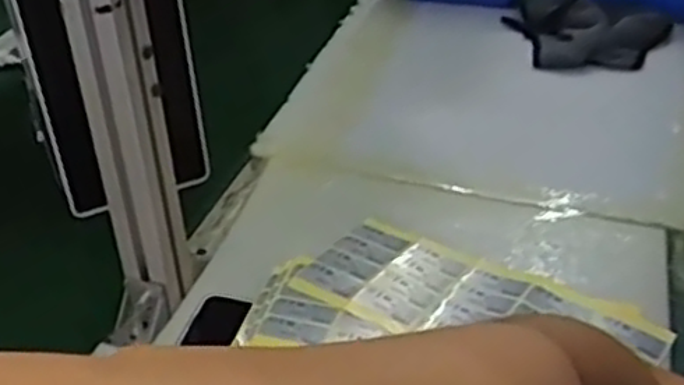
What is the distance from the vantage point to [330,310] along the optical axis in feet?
2.347

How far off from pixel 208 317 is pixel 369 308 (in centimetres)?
12.9

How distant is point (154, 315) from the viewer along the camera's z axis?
734 millimetres

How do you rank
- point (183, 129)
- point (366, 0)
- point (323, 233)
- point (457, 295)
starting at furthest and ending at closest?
point (366, 0), point (183, 129), point (323, 233), point (457, 295)

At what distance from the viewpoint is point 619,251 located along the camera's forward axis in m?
0.793

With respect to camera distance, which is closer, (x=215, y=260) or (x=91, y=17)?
(x=91, y=17)

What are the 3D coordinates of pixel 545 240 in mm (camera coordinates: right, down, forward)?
(175, 42, 793)

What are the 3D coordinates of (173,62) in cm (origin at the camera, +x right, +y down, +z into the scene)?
(-15.8, -12.2, 85.0)

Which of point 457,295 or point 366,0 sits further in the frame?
point 366,0

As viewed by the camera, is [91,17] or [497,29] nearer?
[91,17]

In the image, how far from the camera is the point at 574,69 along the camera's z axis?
1.049 metres

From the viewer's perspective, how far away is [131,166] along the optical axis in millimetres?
667

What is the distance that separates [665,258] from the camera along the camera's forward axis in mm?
789

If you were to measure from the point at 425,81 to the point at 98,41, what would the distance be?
2.232 ft

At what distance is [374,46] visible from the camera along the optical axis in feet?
3.746

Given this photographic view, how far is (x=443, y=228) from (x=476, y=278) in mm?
72

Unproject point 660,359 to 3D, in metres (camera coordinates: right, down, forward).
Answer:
(0.240, 0.126, 0.695)

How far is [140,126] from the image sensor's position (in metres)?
0.650

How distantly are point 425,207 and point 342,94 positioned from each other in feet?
0.713

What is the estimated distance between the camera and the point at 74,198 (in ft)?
2.833

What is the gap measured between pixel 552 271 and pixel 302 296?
210 mm

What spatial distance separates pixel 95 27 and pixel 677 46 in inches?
28.36

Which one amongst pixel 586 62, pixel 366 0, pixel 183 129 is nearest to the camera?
pixel 183 129
